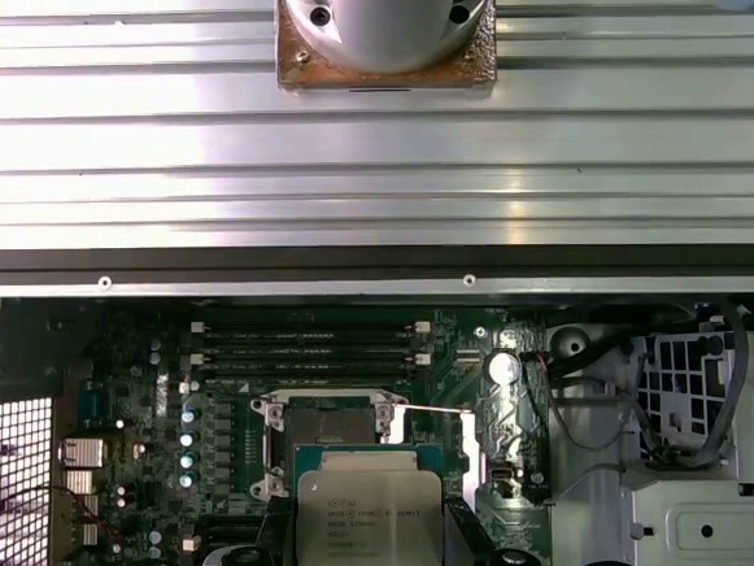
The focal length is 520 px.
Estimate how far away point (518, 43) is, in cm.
37.2
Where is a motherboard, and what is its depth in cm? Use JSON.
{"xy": [201, 396], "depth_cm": 33.6}
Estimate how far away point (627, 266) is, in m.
0.190
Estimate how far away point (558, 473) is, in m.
0.342
